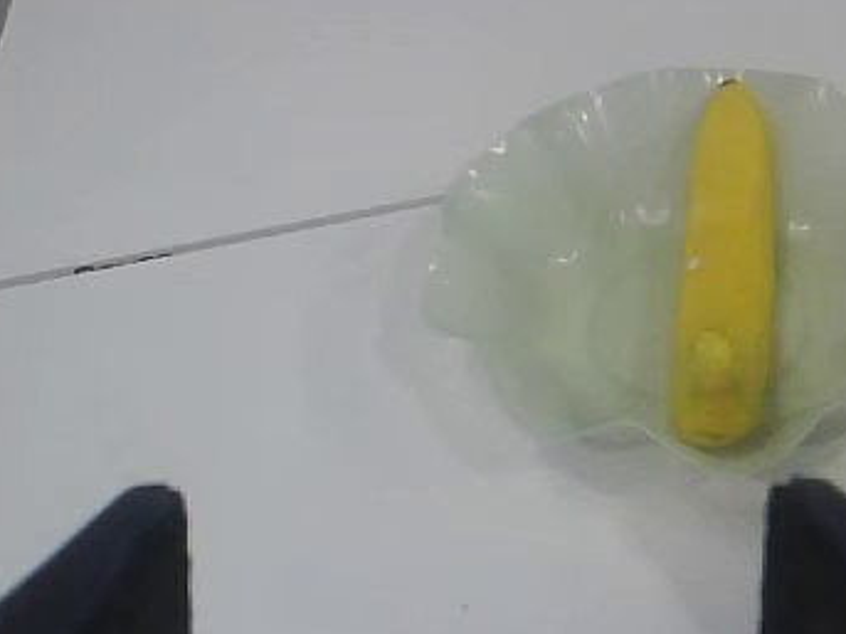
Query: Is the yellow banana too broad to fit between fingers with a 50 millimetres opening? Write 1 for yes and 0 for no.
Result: 0
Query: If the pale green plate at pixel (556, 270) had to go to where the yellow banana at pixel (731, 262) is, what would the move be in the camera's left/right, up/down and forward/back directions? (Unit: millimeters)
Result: right: 64, up: 4, back: 58
